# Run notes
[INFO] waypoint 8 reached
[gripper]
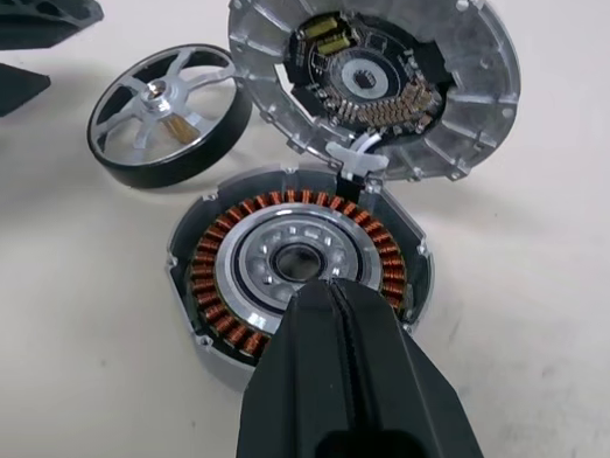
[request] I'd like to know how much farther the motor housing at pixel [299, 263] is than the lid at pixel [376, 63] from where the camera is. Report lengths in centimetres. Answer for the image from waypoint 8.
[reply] 3.1 cm
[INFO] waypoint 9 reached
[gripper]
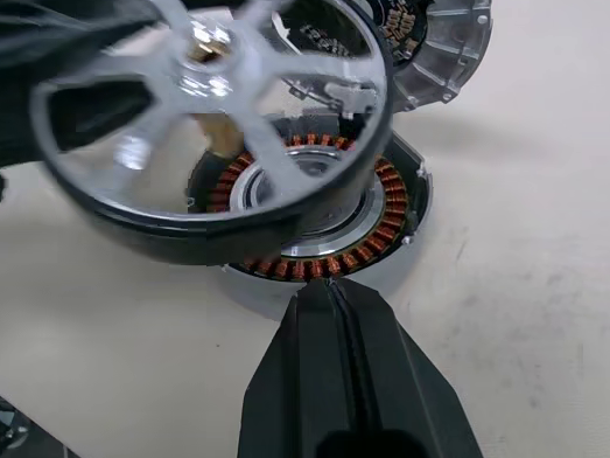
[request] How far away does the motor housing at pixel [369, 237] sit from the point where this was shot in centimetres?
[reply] 16.6 cm
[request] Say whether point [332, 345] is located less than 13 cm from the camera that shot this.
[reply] Yes
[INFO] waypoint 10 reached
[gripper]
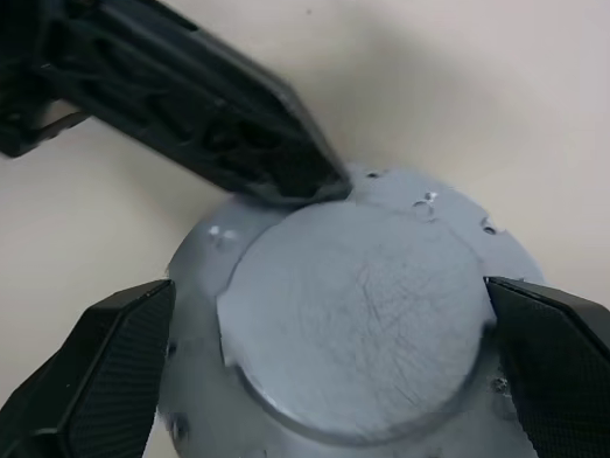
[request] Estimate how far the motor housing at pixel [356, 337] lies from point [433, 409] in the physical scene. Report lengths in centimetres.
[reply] 1.9 cm
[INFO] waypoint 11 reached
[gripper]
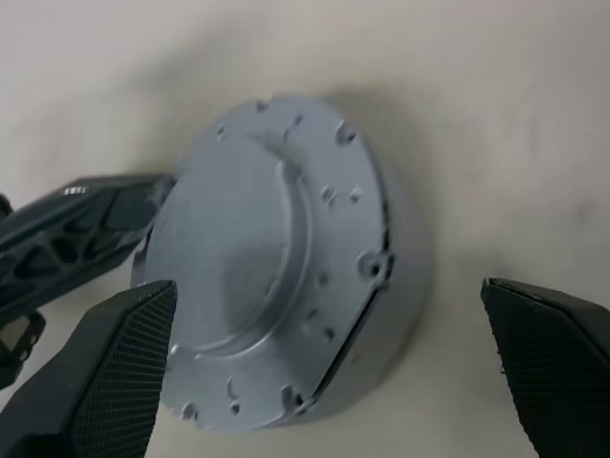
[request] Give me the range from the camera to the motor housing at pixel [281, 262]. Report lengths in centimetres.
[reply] 11.1 cm
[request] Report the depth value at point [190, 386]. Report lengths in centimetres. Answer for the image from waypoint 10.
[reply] 9.1 cm
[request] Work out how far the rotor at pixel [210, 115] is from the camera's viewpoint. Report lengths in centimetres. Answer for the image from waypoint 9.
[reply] 9.2 cm
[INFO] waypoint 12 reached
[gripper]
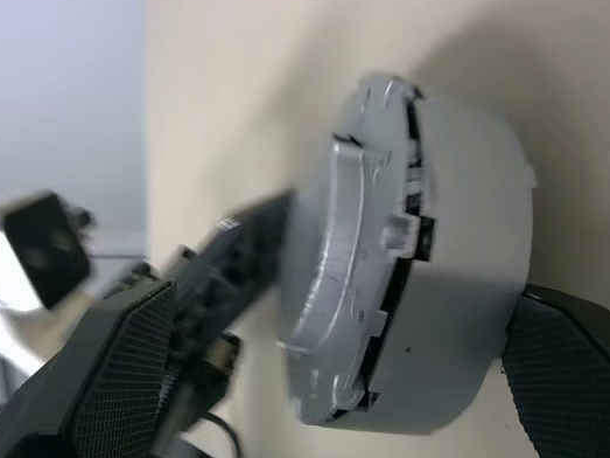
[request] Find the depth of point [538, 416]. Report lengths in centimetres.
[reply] 8.0 cm
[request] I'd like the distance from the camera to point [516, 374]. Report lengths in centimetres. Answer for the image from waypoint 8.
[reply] 16.7 cm
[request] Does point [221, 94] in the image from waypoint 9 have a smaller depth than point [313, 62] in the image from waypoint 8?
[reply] Yes
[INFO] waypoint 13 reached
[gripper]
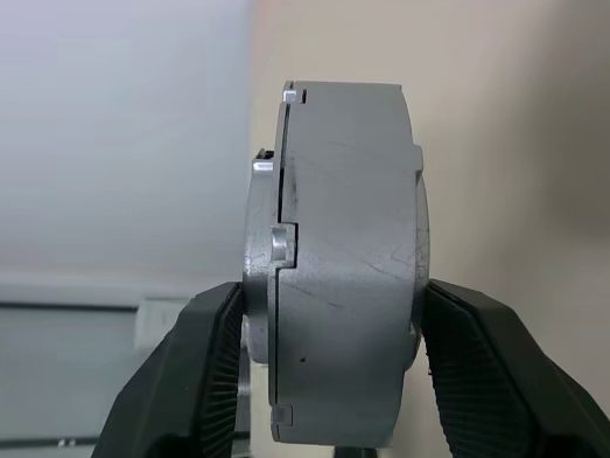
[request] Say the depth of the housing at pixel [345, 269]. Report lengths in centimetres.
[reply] 8.8 cm
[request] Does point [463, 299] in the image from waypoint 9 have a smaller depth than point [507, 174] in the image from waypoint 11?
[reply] No
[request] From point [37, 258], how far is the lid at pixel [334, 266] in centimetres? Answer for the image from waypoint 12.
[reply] 12.3 cm
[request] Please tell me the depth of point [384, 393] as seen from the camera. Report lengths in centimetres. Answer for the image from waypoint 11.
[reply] 12.9 cm
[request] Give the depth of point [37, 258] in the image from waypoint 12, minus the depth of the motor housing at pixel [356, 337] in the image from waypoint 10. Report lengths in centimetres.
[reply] 6.7 cm
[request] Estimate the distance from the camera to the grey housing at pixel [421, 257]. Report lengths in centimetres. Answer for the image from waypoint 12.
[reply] 8.0 cm
